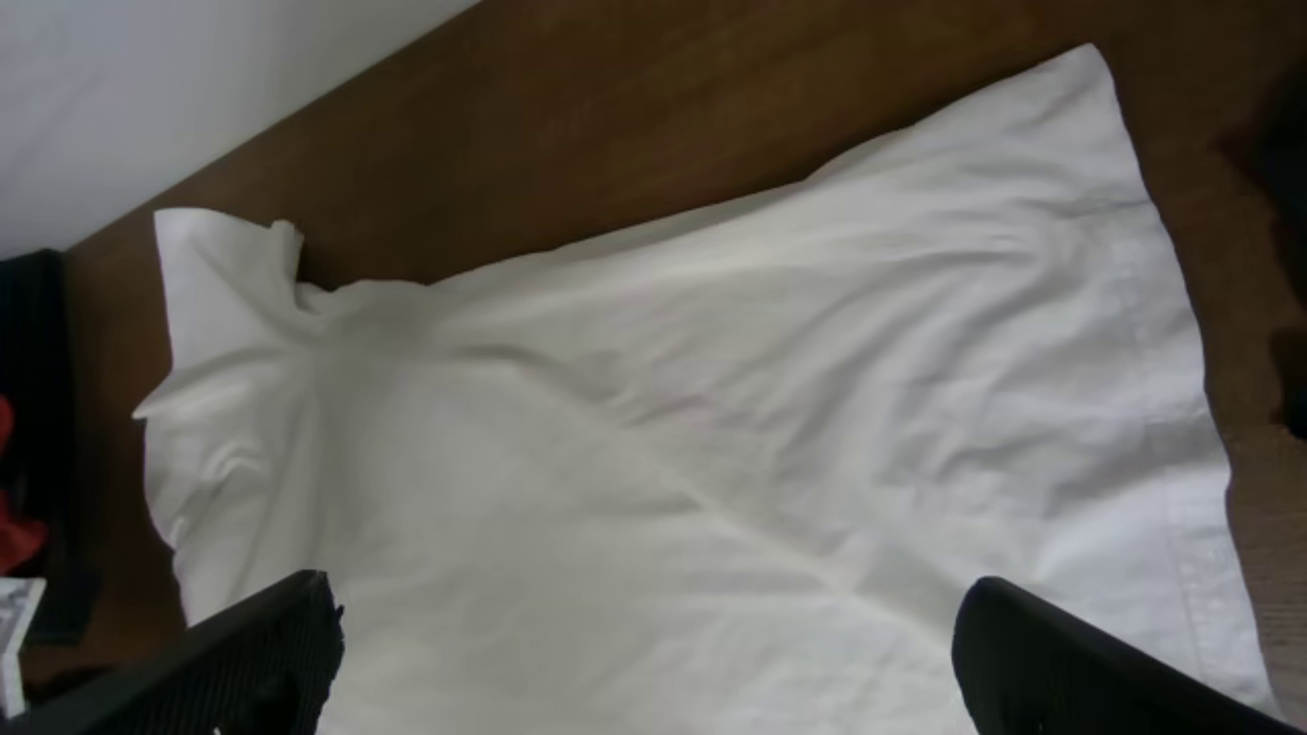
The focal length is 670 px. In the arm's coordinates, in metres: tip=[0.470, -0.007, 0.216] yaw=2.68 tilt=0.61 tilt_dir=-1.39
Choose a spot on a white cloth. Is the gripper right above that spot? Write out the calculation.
White cloth: pixel (656, 462)
Where the gripper would land: (839, 465)
Offset right in the picture ≈ -0.089 m
Offset up in the picture ≈ -0.002 m
Picture right, in the arm's axes = (cos(yaw), sin(yaw)) = (cos(2.68), sin(2.68)) = (-0.895, 0.445)
Picture up, in the arm's axes = (-sin(yaw), cos(yaw)) = (-0.445, -0.895)
Move = offset right · picture right + offset up · picture up = -0.089 · (-0.895, 0.445) + (-0.002) · (-0.445, -0.895) = (0.081, -0.038) m
New position = tip + move = (0.470, -0.007) + (0.081, -0.038) = (0.551, -0.045) m
Length of the move = √(0.081² + (-0.038)²) = 0.089 m
Lined up (within 0.02 m)? 0.089 ≥ 0.02, so no
